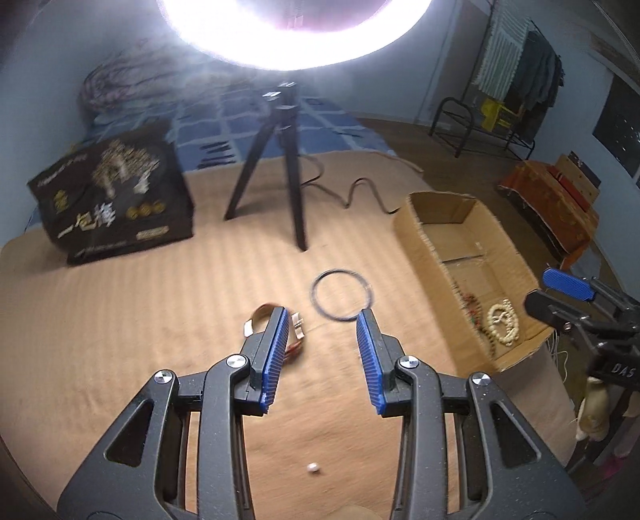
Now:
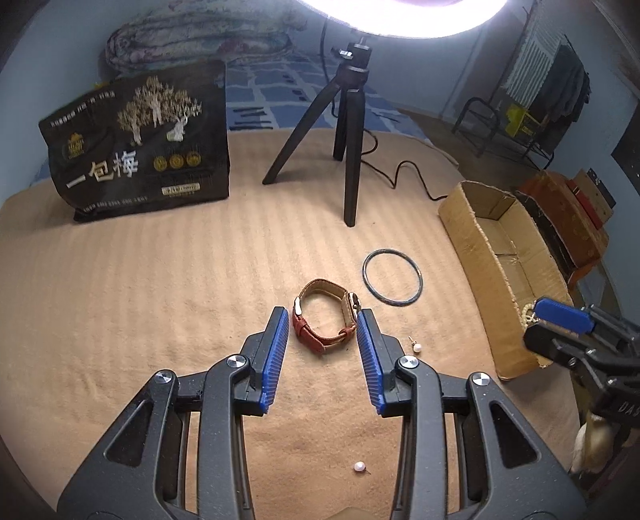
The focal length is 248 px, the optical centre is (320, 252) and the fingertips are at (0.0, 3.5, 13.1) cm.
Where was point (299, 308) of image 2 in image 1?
[250, 330]
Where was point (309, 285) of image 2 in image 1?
[259, 310]
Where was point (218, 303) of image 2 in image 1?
[187, 329]
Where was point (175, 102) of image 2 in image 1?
[136, 159]
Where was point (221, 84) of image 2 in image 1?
[170, 140]
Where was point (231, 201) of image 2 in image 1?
[196, 239]
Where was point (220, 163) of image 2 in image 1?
[180, 208]
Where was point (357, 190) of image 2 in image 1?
[301, 218]
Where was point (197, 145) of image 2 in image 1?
[159, 195]
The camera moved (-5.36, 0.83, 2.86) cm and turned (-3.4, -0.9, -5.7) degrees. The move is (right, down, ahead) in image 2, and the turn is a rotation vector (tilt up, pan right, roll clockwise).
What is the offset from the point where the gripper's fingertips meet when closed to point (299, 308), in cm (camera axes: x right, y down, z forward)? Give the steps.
Same point in image 1: (250, 330)
Lens distortion: too large to triangulate
Depth ~ 20.1 cm
Right of the camera = (x - centre x) * depth / focal length = (299 - 320) * 20.1 / 248 = -1.7 cm
Down from the camera = (y - centre y) * depth / focal length = (308 - 252) * 20.1 / 248 = 4.5 cm
Offset = (right, down, depth) - fingertips = (-1.7, 4.5, 20.1) - (0.0, 3.5, 13.1) = (-1.7, 1.0, 7.0) cm
Is that point where the fingertips would close? no
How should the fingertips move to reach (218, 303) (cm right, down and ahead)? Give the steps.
Same point in image 1: (187, 329)
Lens distortion: too large to triangulate
Depth ~ 20.4 cm
Right of the camera ~ -9.1 cm
Down from the camera ~ 4.6 cm
Offset = (right, down, depth) - fingertips = (-9.1, 4.6, 20.4) - (0.0, 3.5, 13.1) = (-9.1, 1.1, 7.3) cm
Is that point where the fingertips would close? no
